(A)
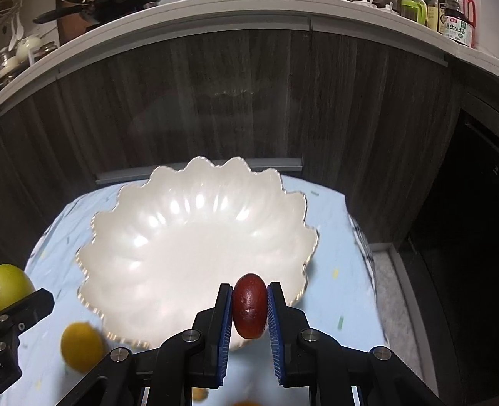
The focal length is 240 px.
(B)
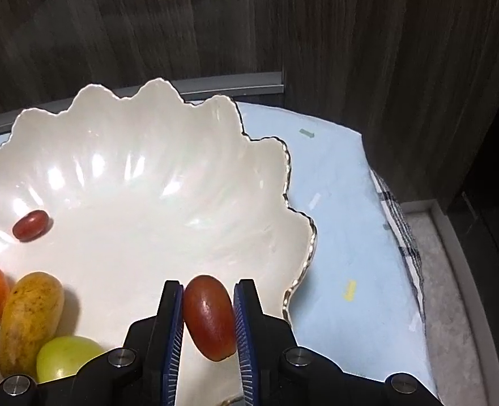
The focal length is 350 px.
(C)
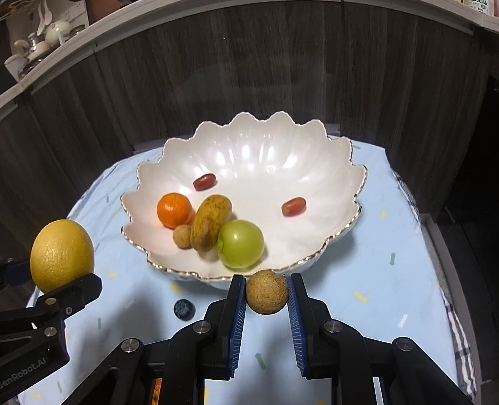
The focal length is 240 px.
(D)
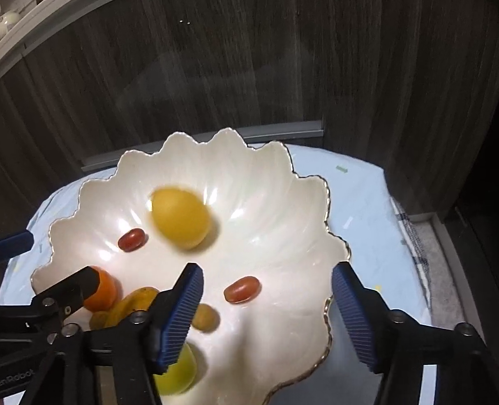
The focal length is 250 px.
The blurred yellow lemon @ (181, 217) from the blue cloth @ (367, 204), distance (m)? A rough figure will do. ~0.18 metres
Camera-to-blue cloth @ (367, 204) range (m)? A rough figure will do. ~0.24 metres
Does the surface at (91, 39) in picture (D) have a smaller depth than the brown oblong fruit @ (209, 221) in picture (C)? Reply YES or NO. NO
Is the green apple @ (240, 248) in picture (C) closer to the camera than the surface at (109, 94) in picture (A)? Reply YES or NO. YES
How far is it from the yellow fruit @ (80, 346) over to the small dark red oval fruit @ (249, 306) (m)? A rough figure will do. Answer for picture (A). ~0.21 metres
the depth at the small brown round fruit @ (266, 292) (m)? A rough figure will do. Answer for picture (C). ~0.10 metres
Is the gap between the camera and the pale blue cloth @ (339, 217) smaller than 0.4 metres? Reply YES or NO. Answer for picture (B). YES
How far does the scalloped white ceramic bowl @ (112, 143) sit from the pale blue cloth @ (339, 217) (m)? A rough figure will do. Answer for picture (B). ~0.19 metres
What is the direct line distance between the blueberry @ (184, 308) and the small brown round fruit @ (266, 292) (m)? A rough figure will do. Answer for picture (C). ~0.15 metres
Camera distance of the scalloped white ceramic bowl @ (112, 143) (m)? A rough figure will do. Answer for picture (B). ~0.27 metres
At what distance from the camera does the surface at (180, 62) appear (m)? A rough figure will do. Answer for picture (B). ~0.45 metres
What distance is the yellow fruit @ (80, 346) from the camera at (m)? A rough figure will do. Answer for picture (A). ~0.16 metres
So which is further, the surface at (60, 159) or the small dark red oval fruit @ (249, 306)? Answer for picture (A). The surface at (60, 159)
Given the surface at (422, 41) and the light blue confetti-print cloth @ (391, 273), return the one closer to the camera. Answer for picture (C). The light blue confetti-print cloth @ (391, 273)
